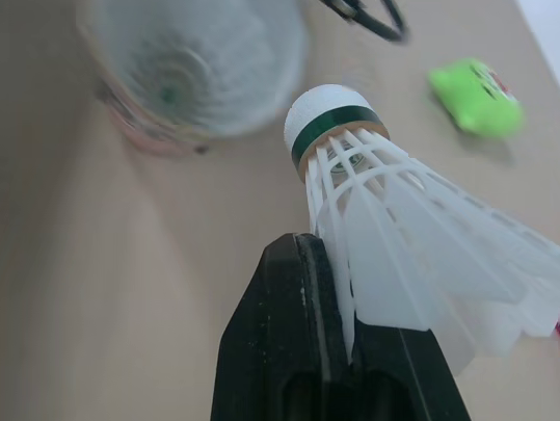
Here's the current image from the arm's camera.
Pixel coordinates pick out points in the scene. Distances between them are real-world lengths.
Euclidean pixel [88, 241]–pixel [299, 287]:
168 mm
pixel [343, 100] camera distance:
105 mm
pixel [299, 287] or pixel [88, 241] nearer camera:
pixel [299, 287]
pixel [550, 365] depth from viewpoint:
316 mm
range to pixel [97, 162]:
223 mm
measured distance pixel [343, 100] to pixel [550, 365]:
322 mm
